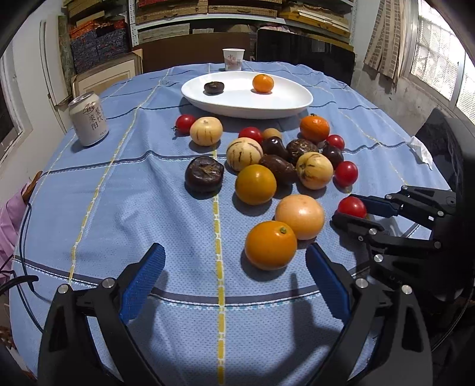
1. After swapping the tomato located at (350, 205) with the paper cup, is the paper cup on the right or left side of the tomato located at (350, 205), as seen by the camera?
right
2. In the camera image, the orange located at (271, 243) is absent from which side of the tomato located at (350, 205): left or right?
right
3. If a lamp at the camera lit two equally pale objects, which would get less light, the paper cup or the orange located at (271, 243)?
the paper cup
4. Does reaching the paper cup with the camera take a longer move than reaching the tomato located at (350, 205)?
yes
